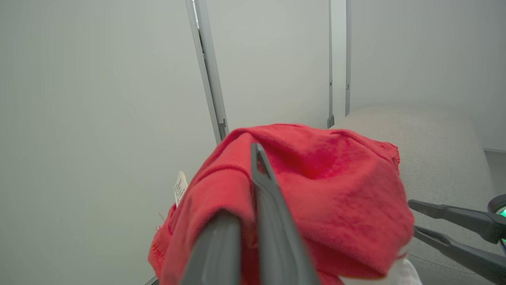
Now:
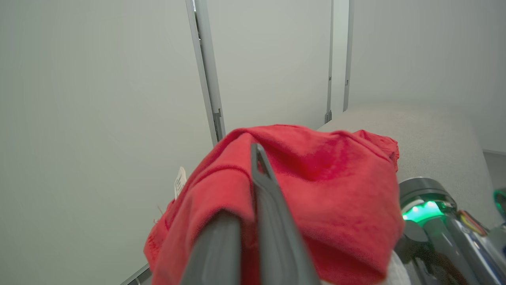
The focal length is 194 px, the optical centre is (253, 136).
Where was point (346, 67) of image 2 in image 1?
[347, 72]
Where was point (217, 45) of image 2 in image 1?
[220, 57]
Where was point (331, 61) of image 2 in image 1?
[332, 66]
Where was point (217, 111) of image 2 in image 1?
[222, 121]
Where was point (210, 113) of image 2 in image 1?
[214, 122]
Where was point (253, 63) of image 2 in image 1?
[255, 73]
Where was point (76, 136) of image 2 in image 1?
[89, 149]
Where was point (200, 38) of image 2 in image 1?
[204, 51]
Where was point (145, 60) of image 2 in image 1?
[153, 75]
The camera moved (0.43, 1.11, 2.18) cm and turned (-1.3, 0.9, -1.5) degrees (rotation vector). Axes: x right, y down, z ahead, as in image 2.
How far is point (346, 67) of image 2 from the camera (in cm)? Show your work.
In image 1: (347, 72)
Lens distortion: small
With the camera's turn undone = (347, 72) rotated by (1.3, -0.9, 1.5) degrees = (346, 70)
Disparity in y = 70 − 67 = 3 px, too small to triangulate
Depth by eye ≈ 141.9 cm
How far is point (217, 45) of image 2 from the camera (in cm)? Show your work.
In image 1: (220, 57)
Lens distortion: small
With the camera's turn undone = (220, 57) rotated by (1.3, -0.9, 1.5) degrees = (219, 51)
Disparity in y = 51 − 45 = 6 px, too small to triangulate
Depth by eye ≈ 69.9 cm
